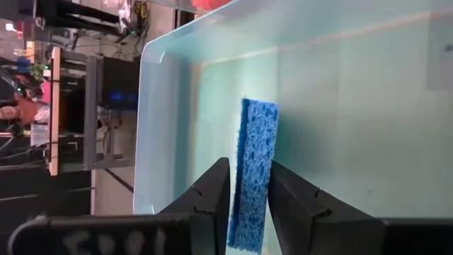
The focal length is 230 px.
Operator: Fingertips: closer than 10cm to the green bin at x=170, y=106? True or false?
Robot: False
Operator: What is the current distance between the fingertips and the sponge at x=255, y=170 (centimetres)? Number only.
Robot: 1.3
